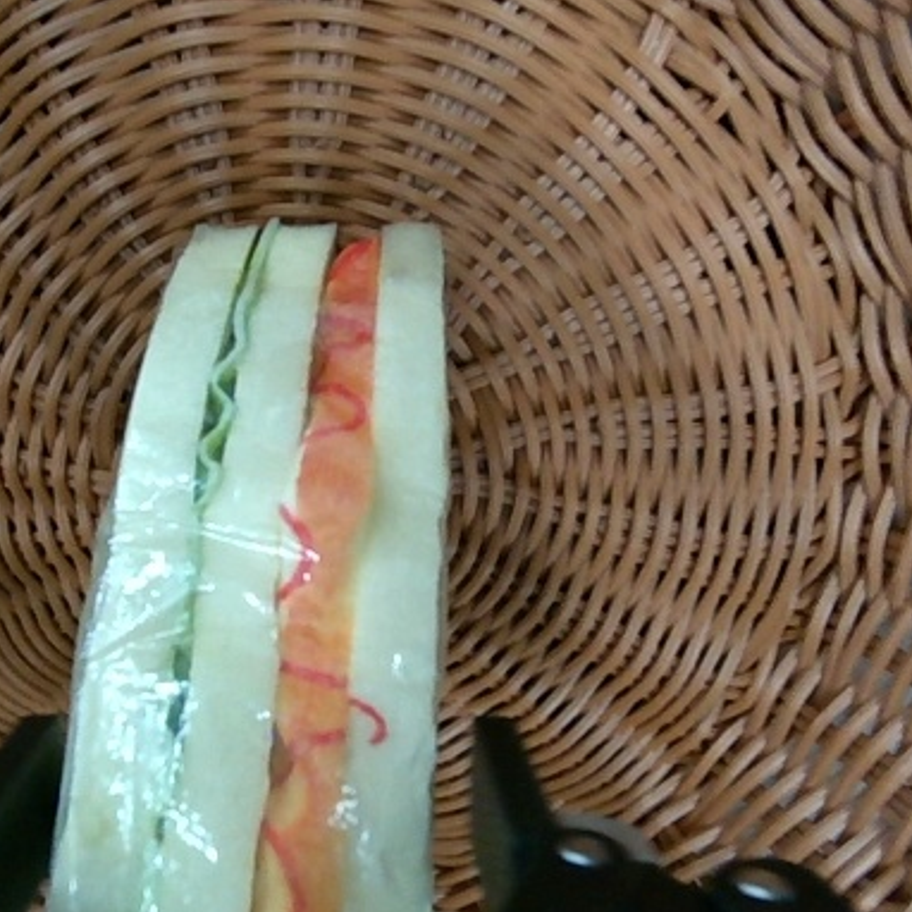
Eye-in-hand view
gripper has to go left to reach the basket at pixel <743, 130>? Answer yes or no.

no

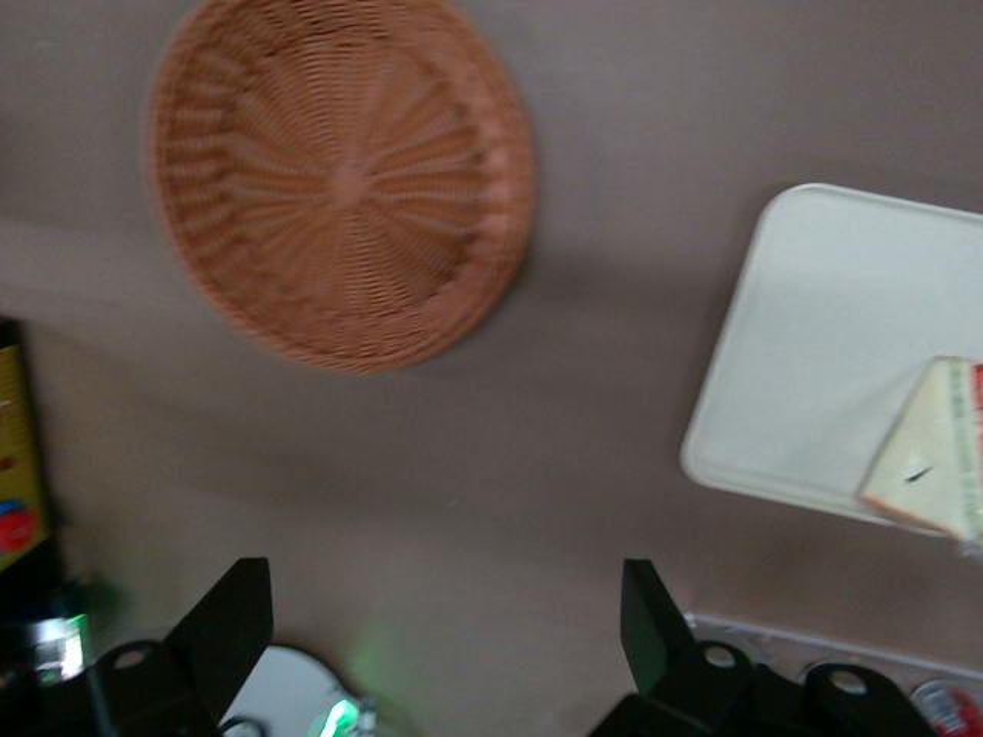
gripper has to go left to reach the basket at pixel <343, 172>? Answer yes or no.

yes

